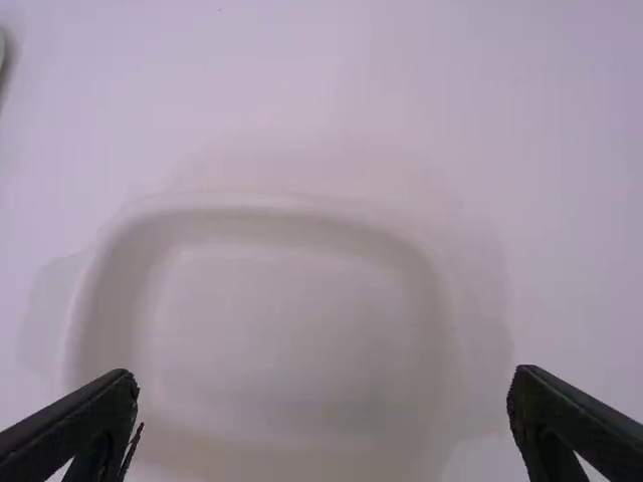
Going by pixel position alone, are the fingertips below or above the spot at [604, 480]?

Above.

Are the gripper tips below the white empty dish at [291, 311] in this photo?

Yes.

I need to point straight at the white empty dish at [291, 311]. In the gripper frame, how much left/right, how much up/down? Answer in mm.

19 millimetres to the left, then 60 millimetres down.

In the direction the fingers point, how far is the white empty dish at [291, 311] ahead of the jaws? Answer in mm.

117 millimetres.

